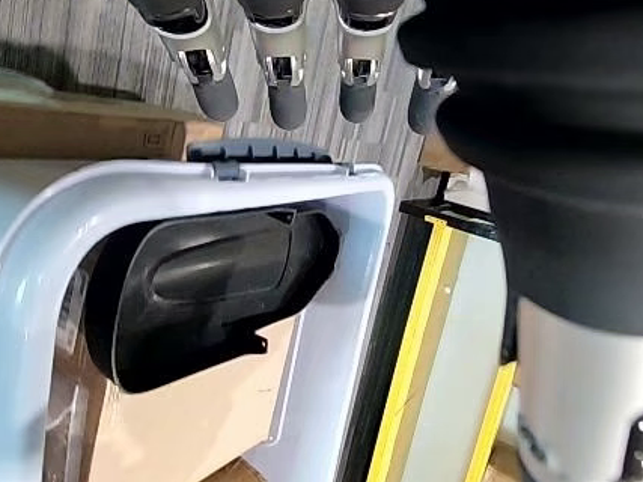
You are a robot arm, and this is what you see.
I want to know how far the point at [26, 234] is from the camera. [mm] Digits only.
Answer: 173
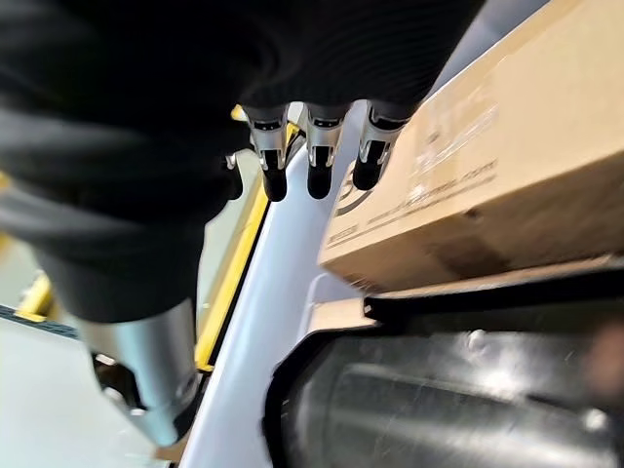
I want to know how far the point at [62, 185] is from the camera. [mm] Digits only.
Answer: 48
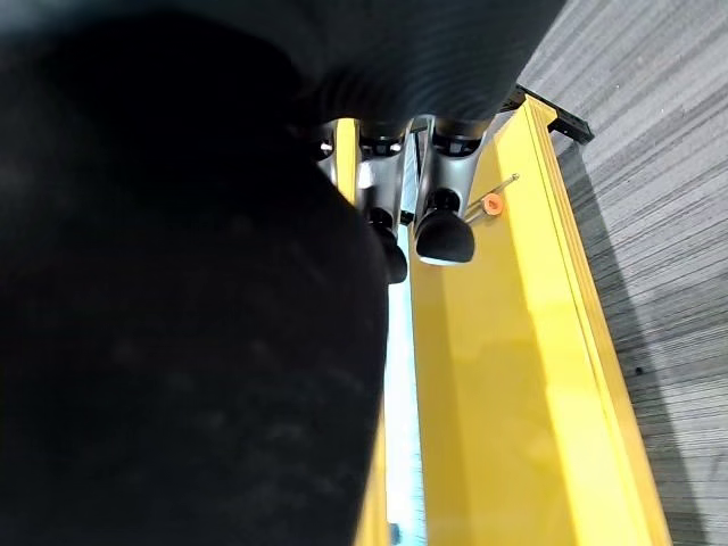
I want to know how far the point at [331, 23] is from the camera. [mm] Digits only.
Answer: 54
